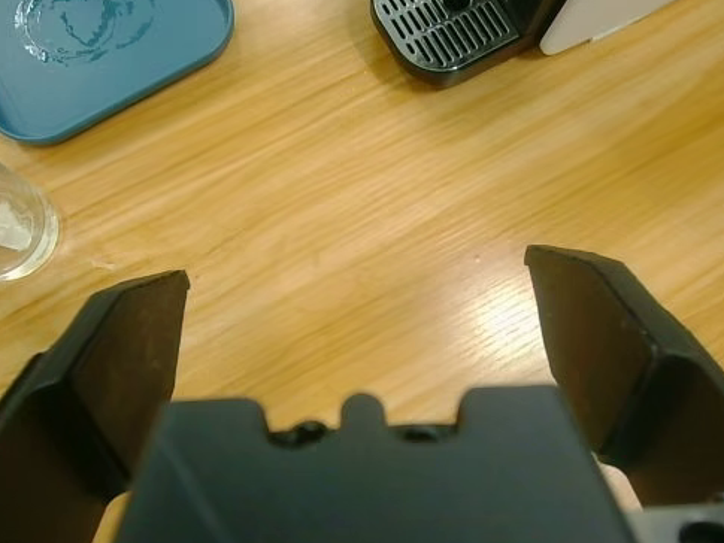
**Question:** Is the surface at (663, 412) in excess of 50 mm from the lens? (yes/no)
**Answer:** yes

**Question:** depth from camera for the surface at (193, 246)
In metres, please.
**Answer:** The depth is 0.278 m.

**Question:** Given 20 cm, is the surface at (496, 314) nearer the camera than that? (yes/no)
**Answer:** no

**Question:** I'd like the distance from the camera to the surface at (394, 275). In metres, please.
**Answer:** Its depth is about 0.285 m.

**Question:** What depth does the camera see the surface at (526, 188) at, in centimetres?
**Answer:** That's 30.3 cm.

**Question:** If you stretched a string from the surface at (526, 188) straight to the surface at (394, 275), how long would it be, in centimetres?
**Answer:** I'd say 10.7 cm.

